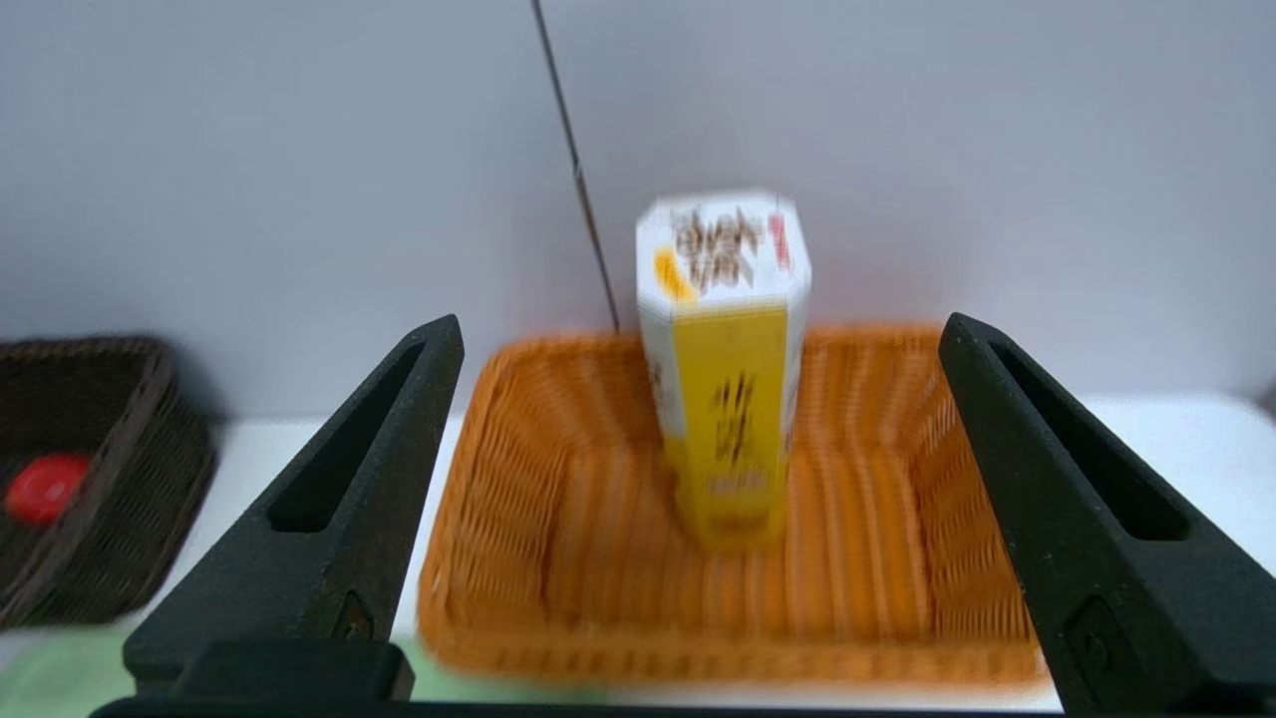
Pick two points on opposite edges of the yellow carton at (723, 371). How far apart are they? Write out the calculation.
Actual span ~ 5.7 cm
Edges: (651, 375), (798, 368)
Span in pixels = sqrt((798 - 651)**2 + (375 - 368)**2) = 147 px
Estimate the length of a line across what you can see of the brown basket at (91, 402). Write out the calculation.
Actual span ~ 18.0 cm
Edges: (107, 339), (107, 619)
Span in pixels = 619 - 339 = 280 px
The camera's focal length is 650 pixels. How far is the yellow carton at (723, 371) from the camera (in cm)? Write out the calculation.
Depth = focal length * actual span / span in pixels = 650 * 5.7 / 147 = 25.2 cm
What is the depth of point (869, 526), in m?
0.382
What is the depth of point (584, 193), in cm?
32.9
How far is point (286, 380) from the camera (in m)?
0.474
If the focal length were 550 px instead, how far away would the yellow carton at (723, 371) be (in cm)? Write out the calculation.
Depth = focal length * actual span / span in pixels = 550 * 5.7 / 147 = 21.3 cm
